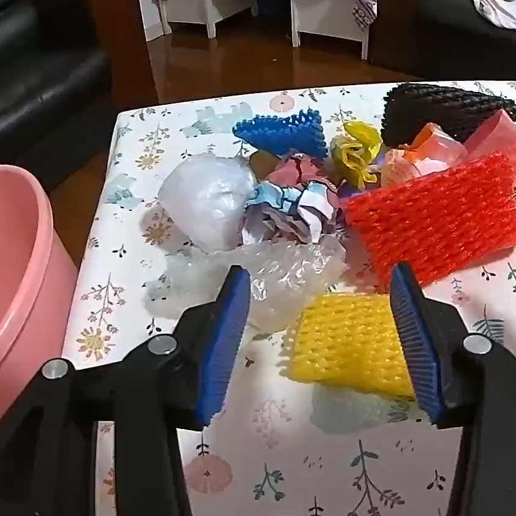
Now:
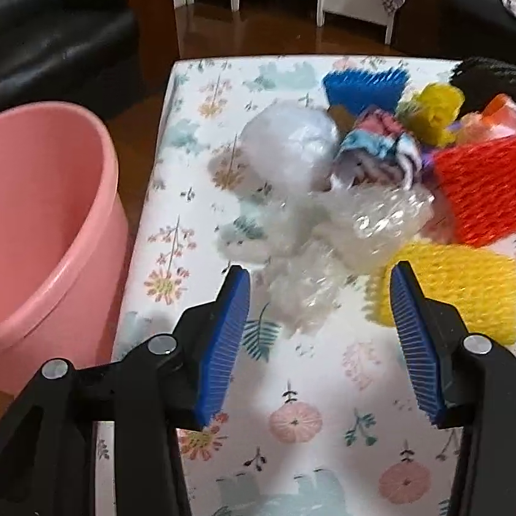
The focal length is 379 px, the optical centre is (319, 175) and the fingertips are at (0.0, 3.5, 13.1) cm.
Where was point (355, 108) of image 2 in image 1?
[277, 153]
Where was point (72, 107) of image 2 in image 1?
[18, 170]
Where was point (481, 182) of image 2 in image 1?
[400, 228]
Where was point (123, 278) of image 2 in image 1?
[63, 334]
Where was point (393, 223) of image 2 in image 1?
[294, 282]
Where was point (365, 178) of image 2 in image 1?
[276, 231]
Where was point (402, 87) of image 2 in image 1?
[319, 127]
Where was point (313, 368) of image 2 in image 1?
[225, 423]
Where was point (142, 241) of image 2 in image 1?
[77, 300]
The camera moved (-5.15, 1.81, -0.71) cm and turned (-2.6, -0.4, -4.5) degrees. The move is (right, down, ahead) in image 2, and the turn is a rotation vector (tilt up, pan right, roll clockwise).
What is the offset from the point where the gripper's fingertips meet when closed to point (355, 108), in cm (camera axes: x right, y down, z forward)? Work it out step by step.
Same point in image 1: (277, 153)
Lens distortion: small
Corrected for the turn = (277, 153) rotated by (2.6, 0.4, 4.5) degrees = (282, 133)
Parallax in x = 282 - 355 = -73 px
Pixels from centre = 282 - 319 = -37 px
Depth = (focal length × move right - pixels from centre × move ahead) / parallax = (379 × (-5.15) - (-37) × (-0.71)) / (-73) = (-1951.85 - 26.27) / (-73) = -1978.12 / (-73) = 27.1 cm
Right of the camera = (x - centre x) × depth / focal length = (355 - 319) × 27.1 / 379 = 2.6 cm
Down from the camera = (y - centre y) × depth / focal length = (108 - 175) × 27.1 / 379 = -4.8 cm
From the fingertips = (right, down, depth) - fingertips = (2.6, -4.8, 27.1) - (0.0, 3.5, 13.1) = (2.6, -8.3, 14.0) cm
Would closing now pinch that exact spot? no
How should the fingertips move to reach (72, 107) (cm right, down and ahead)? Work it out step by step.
Same point in image 1: (18, 170)
Lens distortion: too large to triangulate
Depth by eye ≈ 24.2 cm
Right of the camera ≈ -19.0 cm
Down from the camera ≈ -5.2 cm
From the fingertips = (right, down, depth) - fingertips = (-19.0, -5.2, 24.2) - (0.0, 3.5, 13.1) = (-19.0, -8.7, 11.1) cm
Would closing now pinch that exact spot? no
